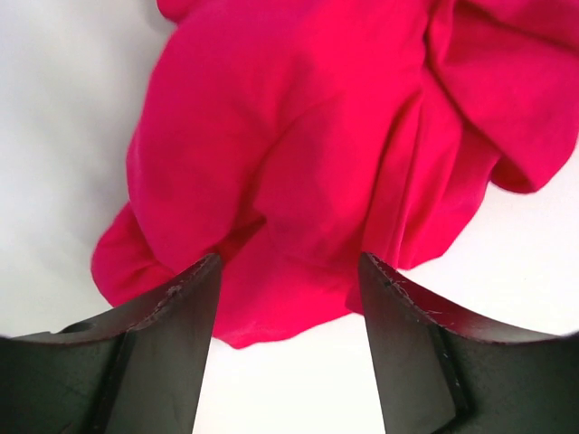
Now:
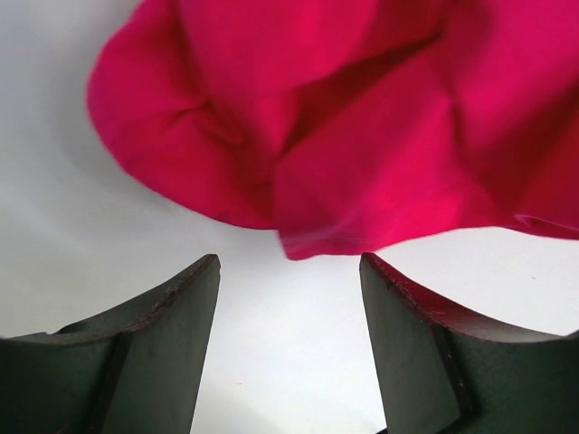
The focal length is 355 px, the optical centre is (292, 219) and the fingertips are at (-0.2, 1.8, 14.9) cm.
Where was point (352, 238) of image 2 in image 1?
[269, 330]
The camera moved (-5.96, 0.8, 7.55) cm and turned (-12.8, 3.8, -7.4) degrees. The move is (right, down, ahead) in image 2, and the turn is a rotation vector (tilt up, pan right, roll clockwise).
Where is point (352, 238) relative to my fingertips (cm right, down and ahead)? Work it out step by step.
Match in image 1: (269, 330)
Lens distortion: small
With the camera's turn undone = (269, 330) rotated by (12.8, -3.8, 7.4) degrees = (238, 243)
Disparity in x = 238 − 352 = -114 px
Pixels from centre = 238 − 292 = -54 px
Depth = (focal length × move right − pixels from centre × move ahead) / disparity = (355 × (-5.96) − (-54) × 7.55) / (-114) = (-2115.8 − (-407.7)) / (-114) = -1708.1 / (-114) = 15.0 cm
Right of the camera = (x − centre x) × depth / focal length = (352 − 292) × 15.0 / 355 = 2.5 cm
Down from the camera = (y − centre y) × depth / focal length = (238 − 219) × 15.0 / 355 = 0.8 cm
From the fingertips = (right, down, depth) − fingertips = (2.5, 0.8, 15.0) − (-0.2, 1.8, 14.9) = (2.7, -1.0, 0.1) cm
Would closing now pinch that exact spot? maybe
